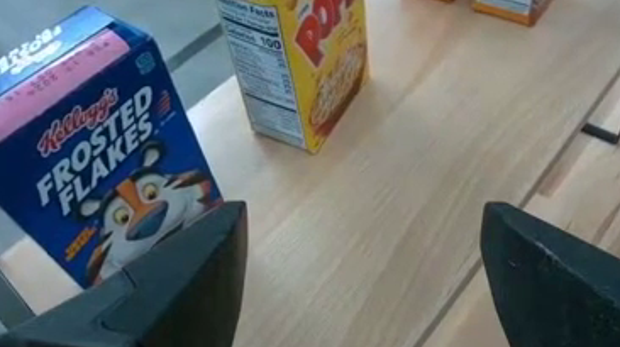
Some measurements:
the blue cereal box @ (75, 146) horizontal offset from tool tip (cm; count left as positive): 9.5
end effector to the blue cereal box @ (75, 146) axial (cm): 7.9
